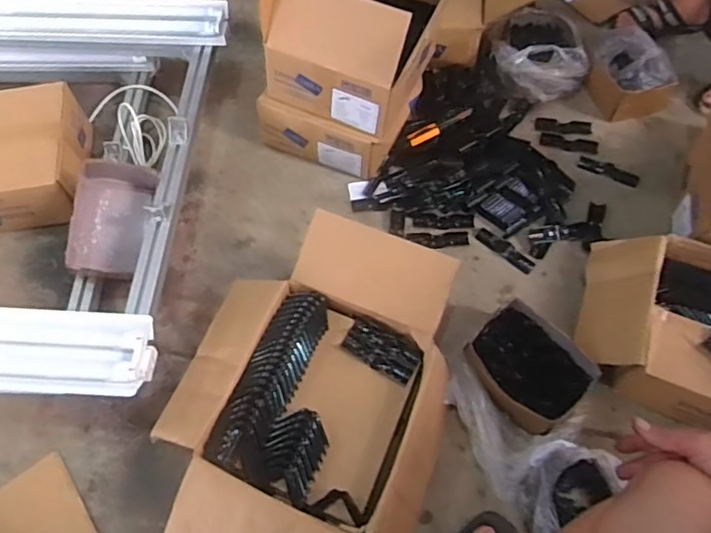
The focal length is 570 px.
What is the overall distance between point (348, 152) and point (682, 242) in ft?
2.180

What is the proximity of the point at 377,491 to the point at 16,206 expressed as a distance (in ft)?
2.859

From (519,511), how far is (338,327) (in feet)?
1.406

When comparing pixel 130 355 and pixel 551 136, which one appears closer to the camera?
pixel 130 355

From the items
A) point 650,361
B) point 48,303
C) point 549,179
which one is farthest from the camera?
point 549,179

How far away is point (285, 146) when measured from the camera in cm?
123.4

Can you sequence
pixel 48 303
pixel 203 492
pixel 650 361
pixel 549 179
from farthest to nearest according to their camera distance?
pixel 549 179 > pixel 48 303 > pixel 650 361 > pixel 203 492

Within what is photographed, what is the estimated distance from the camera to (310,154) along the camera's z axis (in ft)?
4.045

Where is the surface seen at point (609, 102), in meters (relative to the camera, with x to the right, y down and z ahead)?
(0.596, -0.389, 1.340)

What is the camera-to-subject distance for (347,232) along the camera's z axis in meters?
0.978

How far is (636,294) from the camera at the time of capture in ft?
3.391

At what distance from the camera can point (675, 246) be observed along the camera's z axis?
3.617 ft

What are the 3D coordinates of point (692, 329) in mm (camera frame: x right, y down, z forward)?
(586, 107, 1026)

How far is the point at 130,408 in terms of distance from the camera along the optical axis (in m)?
1.021

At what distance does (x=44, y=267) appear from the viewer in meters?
1.146

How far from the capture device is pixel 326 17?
101.6 cm

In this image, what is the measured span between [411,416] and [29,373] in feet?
1.947

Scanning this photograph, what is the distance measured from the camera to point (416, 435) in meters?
0.939

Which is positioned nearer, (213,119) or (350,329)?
(350,329)

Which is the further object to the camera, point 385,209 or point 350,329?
point 385,209

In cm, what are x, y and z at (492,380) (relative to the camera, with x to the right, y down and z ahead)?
(23.3, 19.2, 100.0)

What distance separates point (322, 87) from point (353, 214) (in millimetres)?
271

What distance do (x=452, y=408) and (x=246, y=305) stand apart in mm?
402
